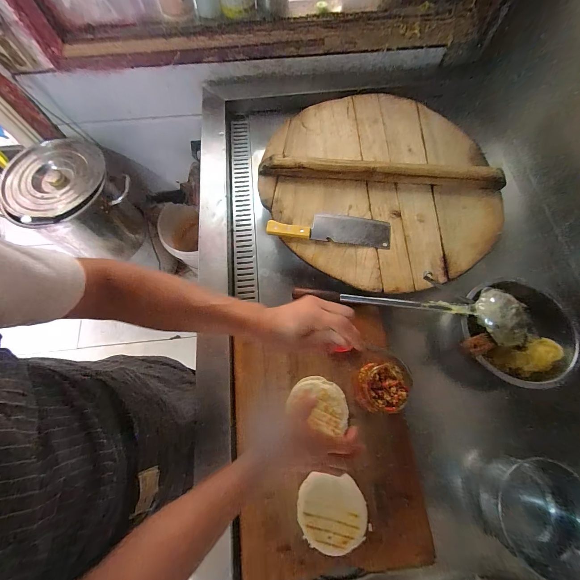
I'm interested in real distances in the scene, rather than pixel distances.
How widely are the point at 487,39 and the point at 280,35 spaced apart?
1.796 ft

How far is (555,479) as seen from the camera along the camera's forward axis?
466 millimetres

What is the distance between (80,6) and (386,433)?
47.96 inches

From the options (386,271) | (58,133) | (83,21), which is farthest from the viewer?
(58,133)

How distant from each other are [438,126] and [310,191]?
383 mm

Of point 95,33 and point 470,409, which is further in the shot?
point 95,33

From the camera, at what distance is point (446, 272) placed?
1.888ft

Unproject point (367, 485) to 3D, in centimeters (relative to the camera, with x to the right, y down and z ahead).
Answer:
(13.7, 34.9, 48.9)

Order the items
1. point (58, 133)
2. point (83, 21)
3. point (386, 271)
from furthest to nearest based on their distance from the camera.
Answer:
1. point (58, 133)
2. point (83, 21)
3. point (386, 271)

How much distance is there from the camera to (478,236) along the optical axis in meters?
0.60

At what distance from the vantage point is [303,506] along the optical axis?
17.69 inches

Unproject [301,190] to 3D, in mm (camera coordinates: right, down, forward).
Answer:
(28, -237, 653)

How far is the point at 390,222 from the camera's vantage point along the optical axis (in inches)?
24.23

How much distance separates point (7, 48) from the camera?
0.69 meters

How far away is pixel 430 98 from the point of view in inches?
33.51

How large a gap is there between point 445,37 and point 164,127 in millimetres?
873

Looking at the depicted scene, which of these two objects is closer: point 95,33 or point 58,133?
point 95,33

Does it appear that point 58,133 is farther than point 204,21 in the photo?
Yes

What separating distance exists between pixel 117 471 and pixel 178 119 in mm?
980

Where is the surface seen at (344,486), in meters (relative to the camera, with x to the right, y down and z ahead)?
(0.094, 0.341, 0.476)

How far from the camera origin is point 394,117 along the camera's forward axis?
714 millimetres

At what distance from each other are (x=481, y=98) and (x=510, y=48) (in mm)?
116

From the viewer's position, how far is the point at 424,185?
2.100 ft
